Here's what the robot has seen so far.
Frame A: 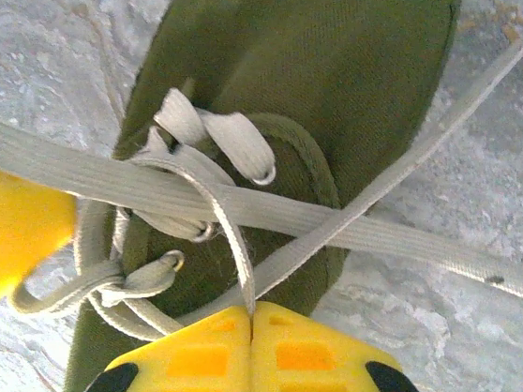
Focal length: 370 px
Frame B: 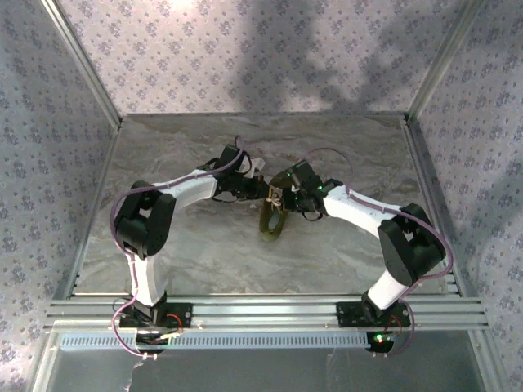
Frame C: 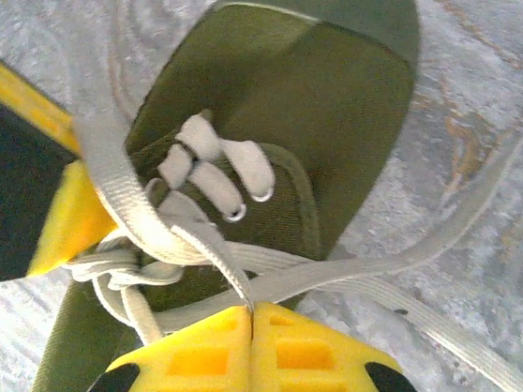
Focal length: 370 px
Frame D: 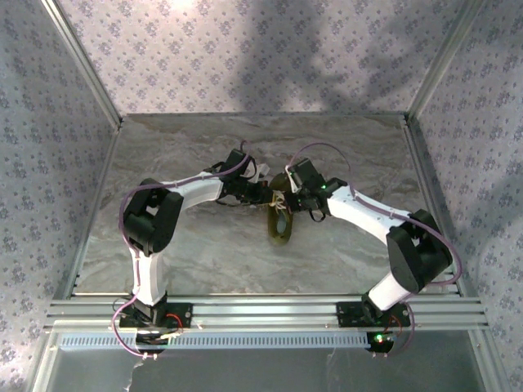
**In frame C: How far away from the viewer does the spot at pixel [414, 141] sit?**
17.4 cm.

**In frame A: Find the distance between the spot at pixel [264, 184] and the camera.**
10.6 cm.

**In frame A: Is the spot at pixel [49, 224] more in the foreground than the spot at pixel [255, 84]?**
Yes.

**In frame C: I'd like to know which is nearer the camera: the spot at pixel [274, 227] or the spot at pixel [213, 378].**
The spot at pixel [213, 378].

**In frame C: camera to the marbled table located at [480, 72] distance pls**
17.3 cm.

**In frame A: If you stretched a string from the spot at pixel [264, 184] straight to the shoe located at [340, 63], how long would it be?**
4.3 cm.

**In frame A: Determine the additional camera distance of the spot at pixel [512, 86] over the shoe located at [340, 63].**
2.2 cm.

